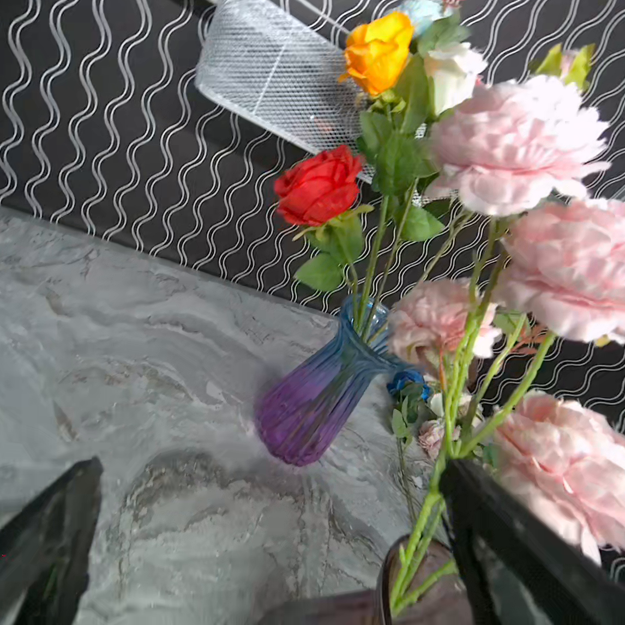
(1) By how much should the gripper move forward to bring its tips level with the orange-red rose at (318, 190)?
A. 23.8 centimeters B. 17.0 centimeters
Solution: A
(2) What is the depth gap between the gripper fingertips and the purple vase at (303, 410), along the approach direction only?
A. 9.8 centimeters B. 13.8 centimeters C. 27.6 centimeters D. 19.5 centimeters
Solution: C
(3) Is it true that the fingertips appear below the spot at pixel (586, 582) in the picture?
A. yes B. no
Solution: B
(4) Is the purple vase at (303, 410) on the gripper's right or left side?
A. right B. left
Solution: A
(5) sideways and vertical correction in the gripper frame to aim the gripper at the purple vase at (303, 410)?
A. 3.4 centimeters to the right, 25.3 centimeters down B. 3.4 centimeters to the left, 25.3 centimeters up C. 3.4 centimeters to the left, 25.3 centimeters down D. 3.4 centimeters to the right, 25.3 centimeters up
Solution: A
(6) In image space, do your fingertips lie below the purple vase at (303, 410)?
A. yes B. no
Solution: A
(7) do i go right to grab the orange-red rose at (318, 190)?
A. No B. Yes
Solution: B
